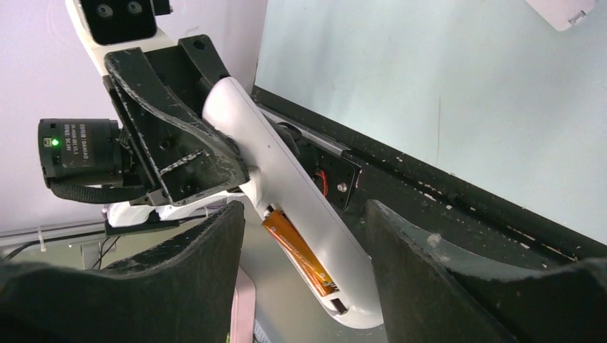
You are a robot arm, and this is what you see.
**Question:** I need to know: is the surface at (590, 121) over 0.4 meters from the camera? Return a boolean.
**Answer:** False

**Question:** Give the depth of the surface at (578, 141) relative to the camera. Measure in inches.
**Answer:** It's 10 inches away.

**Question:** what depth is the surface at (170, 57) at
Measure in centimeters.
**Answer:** Depth: 20 centimeters.

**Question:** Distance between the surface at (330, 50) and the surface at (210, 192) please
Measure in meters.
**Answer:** About 0.37 meters.

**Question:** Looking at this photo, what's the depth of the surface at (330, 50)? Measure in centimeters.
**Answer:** It's about 47 centimeters away.

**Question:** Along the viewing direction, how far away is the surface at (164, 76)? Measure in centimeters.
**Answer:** I'd say 20 centimeters.

